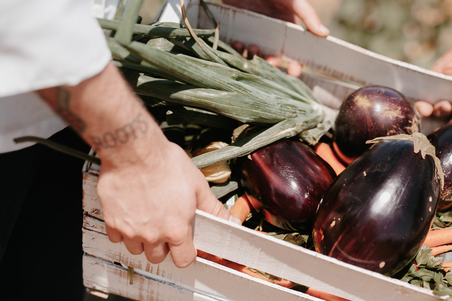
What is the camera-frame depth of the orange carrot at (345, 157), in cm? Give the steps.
Opposite edges: (332, 142), (356, 158)
Real size parallel to the image plane ≈ 3.1 cm
Apparent size = √((356 − 332)² + (158 − 142)²) = 29 px
Focal length ≈ 1050 px
Distance = focal length × real size ÷ apparent size = 1050 × 3.1 ÷ 29 = 112.2 cm
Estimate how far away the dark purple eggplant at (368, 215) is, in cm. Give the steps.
Opposite edges: (404, 140), (358, 267)
Real size parallel to the image plane ≈ 12.9 cm
Apparent size = √((404 − 358)² + (267 − 140)²) = 135 px
Distance = focal length × real size ÷ apparent size = 1050 × 12.9 ÷ 135 = 100.3 cm
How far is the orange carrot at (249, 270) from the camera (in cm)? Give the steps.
Opposite edges: (196, 253), (292, 286)
Real size parallel to the image plane ≈ 10.0 cm
Apparent size = √((292 − 196)² + (286 − 253)²) = 102 px
Distance = focal length × real size ÷ apparent size = 1050 × 10.0 ÷ 102 = 102.9 cm
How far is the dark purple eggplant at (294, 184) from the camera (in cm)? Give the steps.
Opposite edges: (243, 162), (320, 198)
Real size parallel to the image plane ≈ 8.5 cm
Apparent size = √((320 − 243)² + (198 − 162)²) = 85 px
Distance = focal length × real size ÷ apparent size = 1050 × 8.5 ÷ 85 = 105.0 cm
